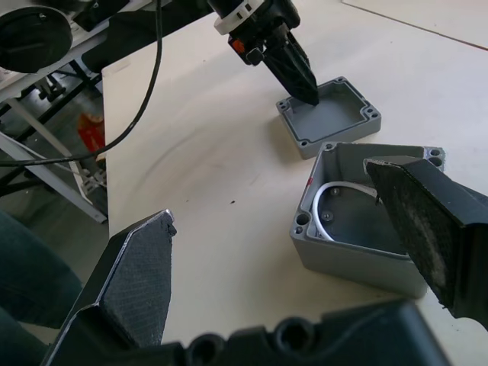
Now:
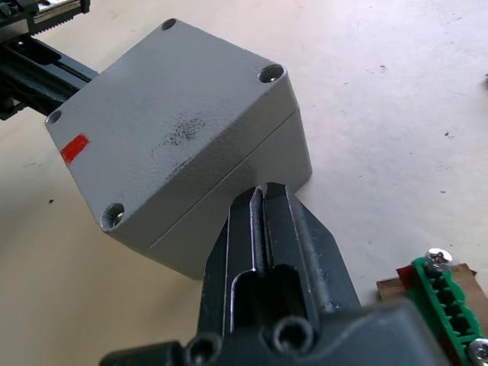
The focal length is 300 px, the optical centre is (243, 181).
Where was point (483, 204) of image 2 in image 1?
out of view
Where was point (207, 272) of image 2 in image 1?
on the gripper
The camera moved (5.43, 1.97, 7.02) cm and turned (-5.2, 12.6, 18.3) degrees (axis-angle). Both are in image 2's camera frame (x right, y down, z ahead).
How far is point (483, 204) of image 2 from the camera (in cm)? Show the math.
In image 1: out of view, so can't triangulate
Depth ~ 10.9 cm
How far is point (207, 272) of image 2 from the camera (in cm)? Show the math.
In image 1: it moves with the camera, so can't triangulate
Depth ~ 6.8 cm
